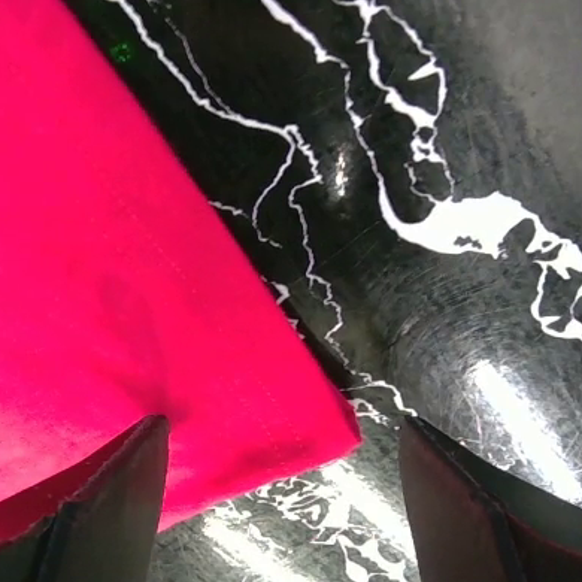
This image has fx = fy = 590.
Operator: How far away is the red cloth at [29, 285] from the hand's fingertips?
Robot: 6.9 cm.
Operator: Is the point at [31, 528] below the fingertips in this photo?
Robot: Yes.
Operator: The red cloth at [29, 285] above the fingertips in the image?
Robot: Yes.
